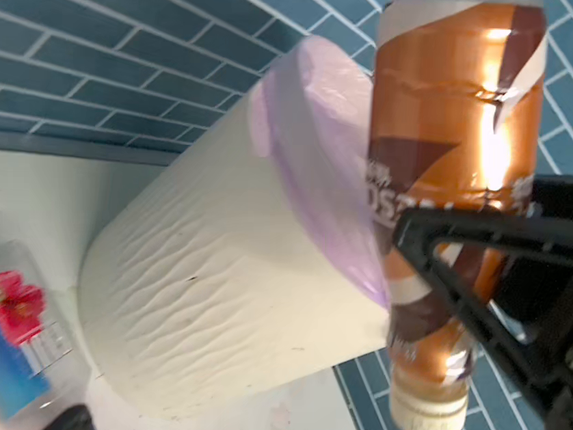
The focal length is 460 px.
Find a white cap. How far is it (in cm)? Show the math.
Position in the image: (429, 418)
Edges: (389, 407), (466, 414)
Size in pixels = sqrt((466 - 389)^2 + (414 - 407)^2) = 77 px
Real size: about 3.1 cm
Depth = focal length * real size / size in pixels = 460 * 3.1 / 77 = 18.5 cm
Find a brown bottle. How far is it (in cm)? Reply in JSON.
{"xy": [461, 44], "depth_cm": 15.4}
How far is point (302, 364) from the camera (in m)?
0.37
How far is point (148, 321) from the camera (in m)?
0.39
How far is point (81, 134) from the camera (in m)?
0.55
